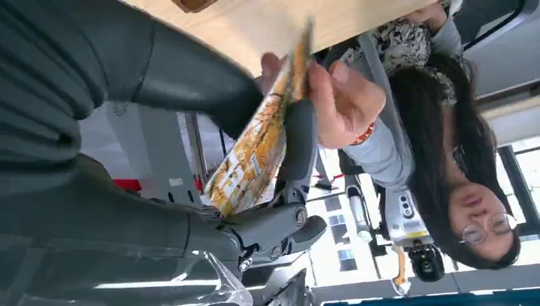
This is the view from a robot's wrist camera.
**Which object has the greater depth, pixel (x=363, y=210) or pixel (x=142, y=145)?**
Pixel (x=363, y=210).

**Distance of pixel (x=436, y=95) from the lens?**
Approx. 0.668 m.

**For the log: distance between pixel (x=142, y=145) and pixel (x=408, y=218)?**
Approx. 1.436 m.

**Estimate the real-world distance between pixel (x=142, y=160) and pixel (x=436, y=95).**
Approx. 0.957 m.

